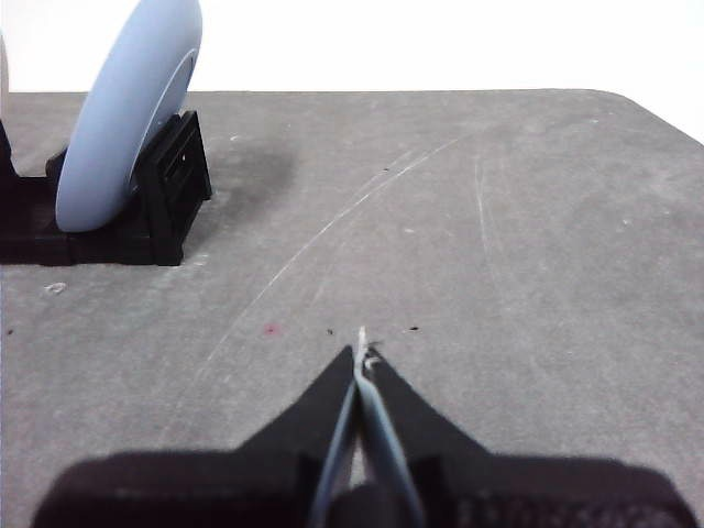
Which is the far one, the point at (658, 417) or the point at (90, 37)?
point at (90, 37)
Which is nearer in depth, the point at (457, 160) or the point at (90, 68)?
point at (457, 160)
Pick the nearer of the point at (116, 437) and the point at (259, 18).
point at (116, 437)
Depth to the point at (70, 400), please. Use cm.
25.9
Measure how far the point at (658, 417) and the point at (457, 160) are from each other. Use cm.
33.1
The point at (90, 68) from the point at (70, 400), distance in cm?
59.9
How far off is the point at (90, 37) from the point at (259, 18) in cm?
23.0
